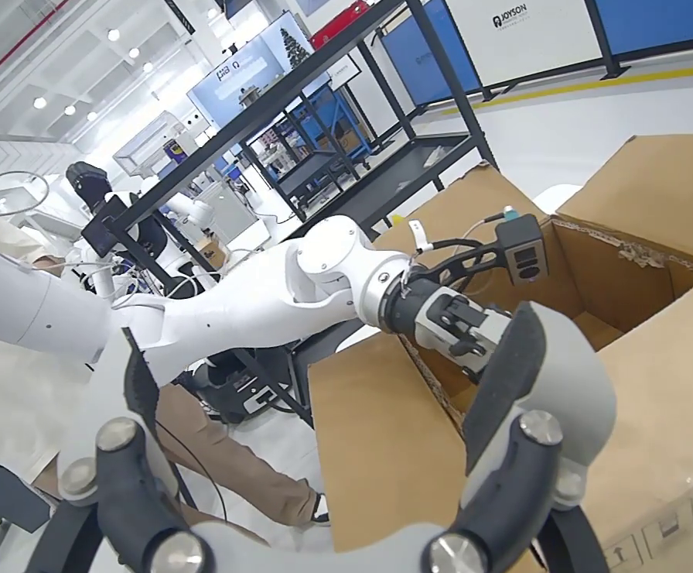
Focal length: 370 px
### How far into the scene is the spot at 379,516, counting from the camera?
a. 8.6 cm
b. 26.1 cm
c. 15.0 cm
b. 26.1 cm

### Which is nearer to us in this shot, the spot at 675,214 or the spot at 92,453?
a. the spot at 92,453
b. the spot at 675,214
a. the spot at 92,453

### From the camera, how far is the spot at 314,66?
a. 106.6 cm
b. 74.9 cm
b. 74.9 cm

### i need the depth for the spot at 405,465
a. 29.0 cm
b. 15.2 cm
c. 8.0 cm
a. 29.0 cm

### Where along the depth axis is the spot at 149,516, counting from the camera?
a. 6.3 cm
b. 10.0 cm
a. 6.3 cm

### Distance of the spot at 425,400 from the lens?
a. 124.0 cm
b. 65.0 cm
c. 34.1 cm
c. 34.1 cm

